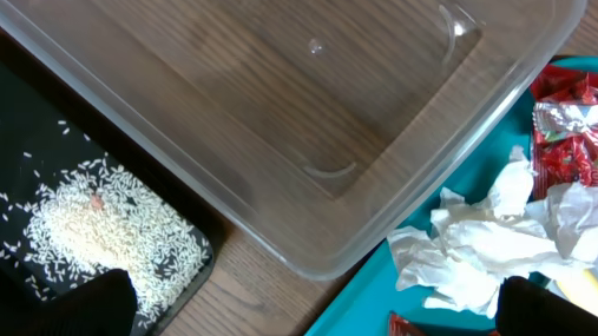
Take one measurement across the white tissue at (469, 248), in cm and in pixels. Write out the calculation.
Physical size ≈ 13.0 cm
Opposite edges: (397, 286), (591, 187)
Size in the image = √((591 − 397)² + (286 − 187)²) = 218 px
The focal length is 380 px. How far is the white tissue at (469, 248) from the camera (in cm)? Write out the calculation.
Distance from the camera = focal length × physical size ÷ size in the image = 380 × 13.0 ÷ 218 = 22.7 cm
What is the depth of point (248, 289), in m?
0.307
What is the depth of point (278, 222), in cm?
29.3
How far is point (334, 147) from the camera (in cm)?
27.8
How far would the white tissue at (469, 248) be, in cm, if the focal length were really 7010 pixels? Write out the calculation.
Distance from the camera = focal length × physical size ÷ size in the image = 7010 × 13.0 ÷ 218 = 418.0 cm
